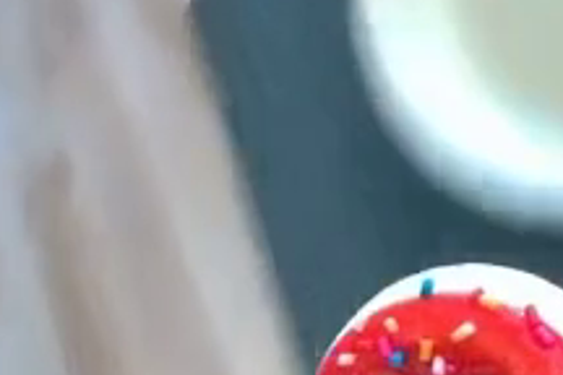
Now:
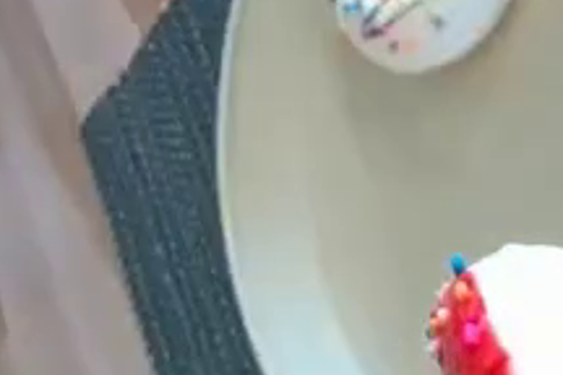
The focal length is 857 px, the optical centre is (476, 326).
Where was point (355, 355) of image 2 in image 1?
[474, 96]
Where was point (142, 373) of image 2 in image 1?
[232, 185]
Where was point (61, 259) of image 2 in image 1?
[152, 109]
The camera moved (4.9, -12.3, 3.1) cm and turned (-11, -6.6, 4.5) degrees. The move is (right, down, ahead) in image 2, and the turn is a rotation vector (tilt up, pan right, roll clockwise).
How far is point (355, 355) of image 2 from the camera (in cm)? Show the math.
Match in image 1: (474, 96)
Lens distortion: small
Corrected for the turn = (474, 96) rotated by (11, 6.6, -4.5) degrees = (551, -97)
Shift in y = -97 - 355 = -452 px
Pixels from centre = -97 - 326 = -423 px
Depth = (focal length * move down - pixels from centre * move ahead) / shift = (857 * (-12.3) - (-423) * 3.1) / (-452) = (-10541.1 - (-1311.3)) / (-452) = -9229.8 / (-452) = 20.4 cm
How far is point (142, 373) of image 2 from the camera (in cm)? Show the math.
Match in image 1: (232, 185)
Lens distortion: small
Corrected for the turn = (232, 185) rotated by (11, 6.6, -4.5) degrees = (310, 31)
Shift in y = 31 - 373 = -342 px
Pixels from centre = 31 - 326 = -295 px
Depth = (focal length * move down - pixels from centre * move ahead) / shift = (857 * (-12.3) - (-295) * 3.1) / (-342) = (-10541.1 - (-914.5)) / (-342) = -9626.6 / (-342) = 28.1 cm
